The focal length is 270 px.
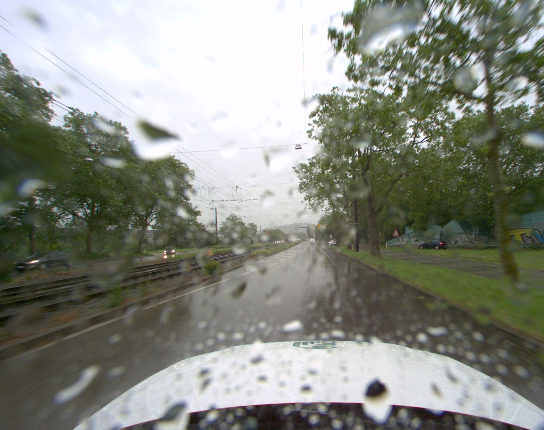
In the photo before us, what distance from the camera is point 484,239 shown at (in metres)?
31.7

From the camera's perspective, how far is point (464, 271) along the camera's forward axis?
32.1 ft

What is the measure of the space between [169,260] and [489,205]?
3538 centimetres

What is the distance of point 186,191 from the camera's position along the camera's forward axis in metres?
50.6

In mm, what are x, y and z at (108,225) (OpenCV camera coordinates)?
(-24664, 1847, 45782)

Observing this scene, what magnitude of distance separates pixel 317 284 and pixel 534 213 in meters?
33.4

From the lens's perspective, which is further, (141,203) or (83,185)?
(83,185)

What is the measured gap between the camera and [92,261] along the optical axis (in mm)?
32461

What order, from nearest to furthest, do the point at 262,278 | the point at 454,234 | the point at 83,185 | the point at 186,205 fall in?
the point at 262,278 → the point at 454,234 → the point at 83,185 → the point at 186,205

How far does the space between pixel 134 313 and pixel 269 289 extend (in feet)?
11.8

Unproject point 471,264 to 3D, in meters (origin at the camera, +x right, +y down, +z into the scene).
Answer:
(10.65, 2.57, 12.74)

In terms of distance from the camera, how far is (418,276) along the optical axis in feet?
26.9

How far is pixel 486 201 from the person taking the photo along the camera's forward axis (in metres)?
29.7

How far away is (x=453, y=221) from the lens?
118 feet

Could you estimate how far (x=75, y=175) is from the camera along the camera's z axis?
33.1 m

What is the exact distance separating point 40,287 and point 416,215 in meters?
44.4

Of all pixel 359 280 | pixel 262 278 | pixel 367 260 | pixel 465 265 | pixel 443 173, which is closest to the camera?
pixel 262 278

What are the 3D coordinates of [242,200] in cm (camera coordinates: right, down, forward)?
(-287, -145, 2937)

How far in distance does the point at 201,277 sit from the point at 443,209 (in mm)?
49040

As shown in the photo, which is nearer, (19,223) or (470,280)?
(470,280)

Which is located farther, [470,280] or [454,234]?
[454,234]

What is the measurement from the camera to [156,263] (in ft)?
76.2

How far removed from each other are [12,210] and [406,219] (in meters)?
52.9
